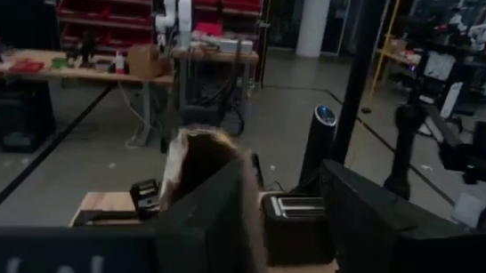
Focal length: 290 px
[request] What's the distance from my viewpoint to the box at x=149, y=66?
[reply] About 269.7cm.
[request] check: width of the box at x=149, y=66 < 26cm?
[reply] No.
